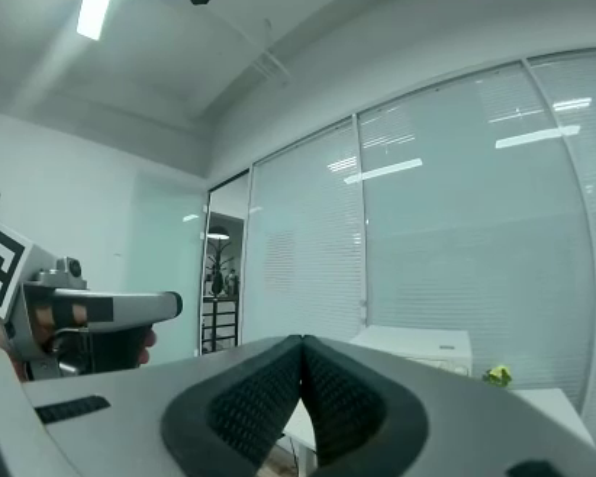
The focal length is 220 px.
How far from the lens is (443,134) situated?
3.074 ft

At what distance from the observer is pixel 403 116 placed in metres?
1.10

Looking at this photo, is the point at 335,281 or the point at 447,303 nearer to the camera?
the point at 447,303

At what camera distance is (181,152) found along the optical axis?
2.43 m

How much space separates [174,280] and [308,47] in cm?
281.9

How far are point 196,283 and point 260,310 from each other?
114.7 centimetres

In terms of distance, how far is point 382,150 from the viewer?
116.9 centimetres

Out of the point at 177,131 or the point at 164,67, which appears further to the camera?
the point at 177,131

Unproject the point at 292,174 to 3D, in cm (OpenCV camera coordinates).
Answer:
(-4.5, -48.8, 163.2)

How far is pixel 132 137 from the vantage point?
201.1 centimetres

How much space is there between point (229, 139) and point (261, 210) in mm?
1226

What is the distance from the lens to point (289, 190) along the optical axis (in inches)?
63.91

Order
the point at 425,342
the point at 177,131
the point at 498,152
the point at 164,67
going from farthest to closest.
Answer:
the point at 177,131 → the point at 164,67 → the point at 498,152 → the point at 425,342

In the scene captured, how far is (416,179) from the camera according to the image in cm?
101.4

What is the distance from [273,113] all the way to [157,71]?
1609mm

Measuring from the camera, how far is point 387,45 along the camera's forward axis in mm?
1189

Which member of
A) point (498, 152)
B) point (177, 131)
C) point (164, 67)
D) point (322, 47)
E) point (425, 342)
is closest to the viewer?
point (425, 342)

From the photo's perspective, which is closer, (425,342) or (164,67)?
(425,342)

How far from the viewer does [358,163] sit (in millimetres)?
1262

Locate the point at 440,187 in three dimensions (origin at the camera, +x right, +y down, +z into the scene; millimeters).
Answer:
(683, -243, 928)

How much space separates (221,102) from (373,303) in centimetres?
290.4

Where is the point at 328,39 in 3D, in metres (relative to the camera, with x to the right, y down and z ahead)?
(0.280, -1.853, 1.606)

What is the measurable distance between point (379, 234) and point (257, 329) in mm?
1156
